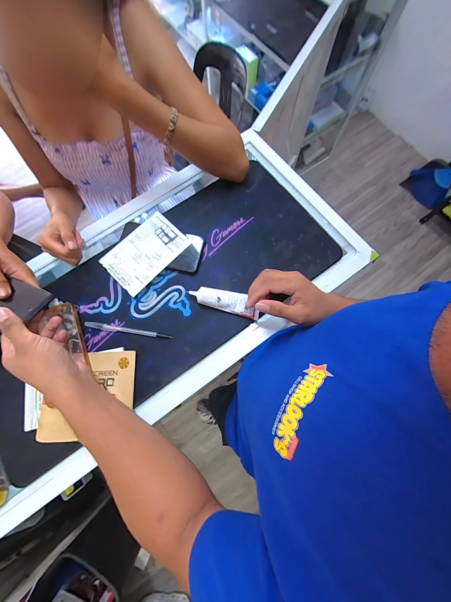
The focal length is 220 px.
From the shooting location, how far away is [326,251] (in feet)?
1.39

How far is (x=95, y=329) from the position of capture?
1.328ft

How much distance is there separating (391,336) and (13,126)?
2.316 feet

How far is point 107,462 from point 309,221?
505mm

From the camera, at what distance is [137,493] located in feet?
0.84

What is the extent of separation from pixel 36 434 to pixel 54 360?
185 millimetres

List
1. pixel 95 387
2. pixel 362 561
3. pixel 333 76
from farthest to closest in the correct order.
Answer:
pixel 333 76 > pixel 95 387 > pixel 362 561

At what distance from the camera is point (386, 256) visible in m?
1.47

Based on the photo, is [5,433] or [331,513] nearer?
[331,513]

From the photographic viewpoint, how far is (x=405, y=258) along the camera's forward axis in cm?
144.8

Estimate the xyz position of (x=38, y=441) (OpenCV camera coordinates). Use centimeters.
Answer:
(-30.1, 22.6, 35.1)

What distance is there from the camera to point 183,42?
1212mm

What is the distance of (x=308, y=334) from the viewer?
0.31m

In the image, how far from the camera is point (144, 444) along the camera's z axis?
0.28 meters

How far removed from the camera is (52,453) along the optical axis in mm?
351

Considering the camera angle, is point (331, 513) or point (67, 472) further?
point (67, 472)

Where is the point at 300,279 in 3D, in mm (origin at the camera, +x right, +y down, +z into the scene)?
(115, -33, 334)

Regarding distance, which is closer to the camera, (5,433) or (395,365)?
(395,365)

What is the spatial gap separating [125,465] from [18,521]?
24.0cm

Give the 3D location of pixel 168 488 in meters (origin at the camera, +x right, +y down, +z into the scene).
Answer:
(-0.069, 0.226, 0.262)

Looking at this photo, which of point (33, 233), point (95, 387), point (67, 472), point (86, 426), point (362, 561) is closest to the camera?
point (362, 561)

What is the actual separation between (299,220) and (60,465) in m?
0.60

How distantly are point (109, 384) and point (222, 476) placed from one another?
1.18 metres
